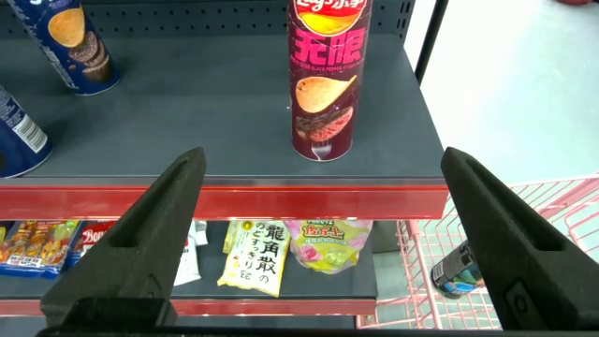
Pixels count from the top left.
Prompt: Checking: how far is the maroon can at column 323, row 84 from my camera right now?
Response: approx. 237 millimetres

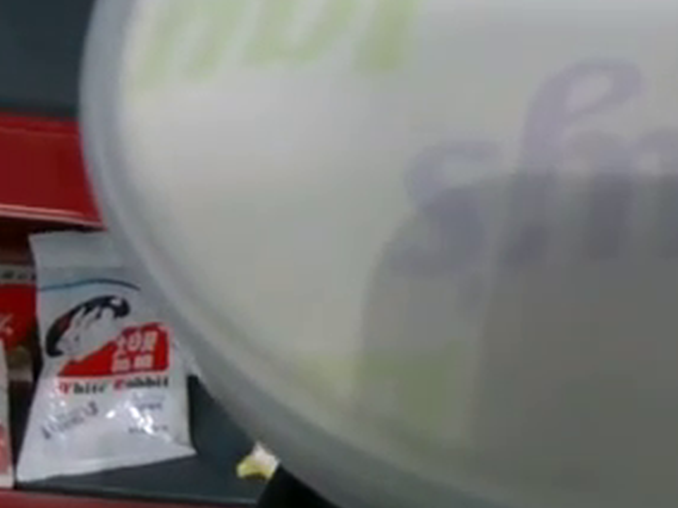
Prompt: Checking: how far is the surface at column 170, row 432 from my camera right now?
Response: approx. 687 millimetres

